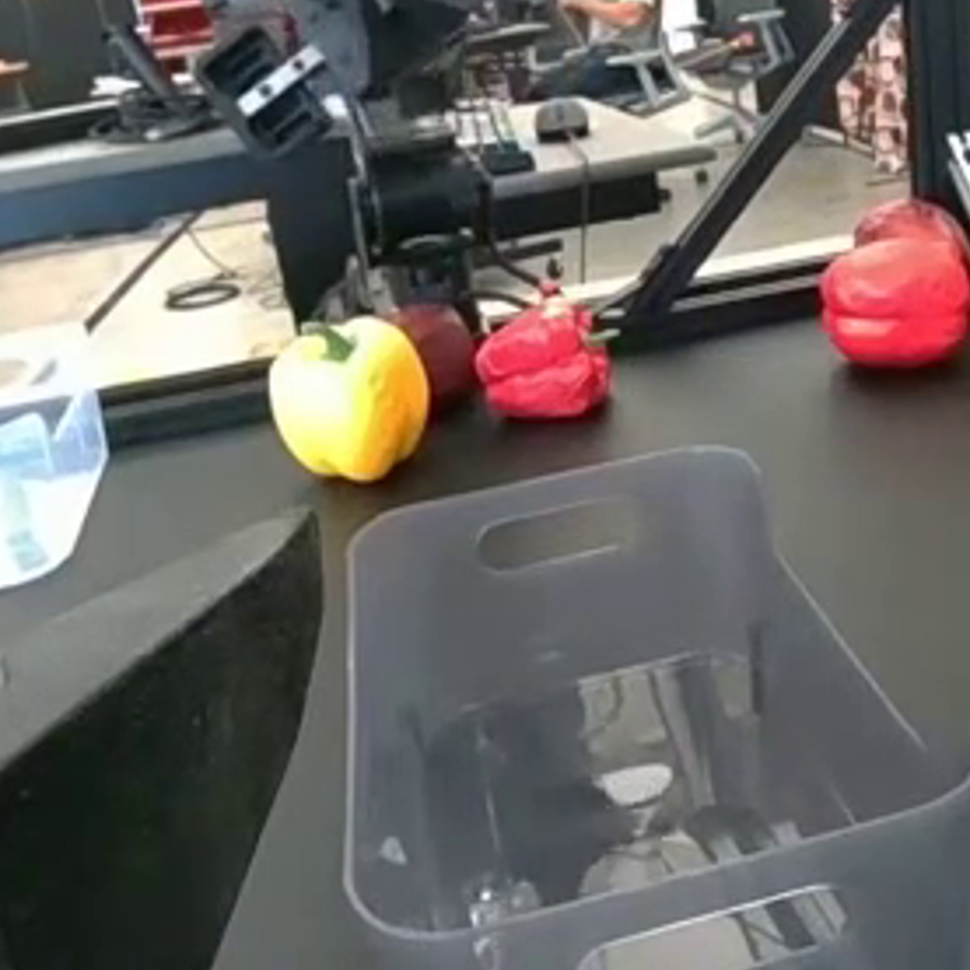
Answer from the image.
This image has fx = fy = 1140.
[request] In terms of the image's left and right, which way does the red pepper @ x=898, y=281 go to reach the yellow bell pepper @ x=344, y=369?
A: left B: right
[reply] A
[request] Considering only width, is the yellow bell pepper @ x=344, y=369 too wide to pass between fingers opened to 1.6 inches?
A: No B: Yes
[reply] B
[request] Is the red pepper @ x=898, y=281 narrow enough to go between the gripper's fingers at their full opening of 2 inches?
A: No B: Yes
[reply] A
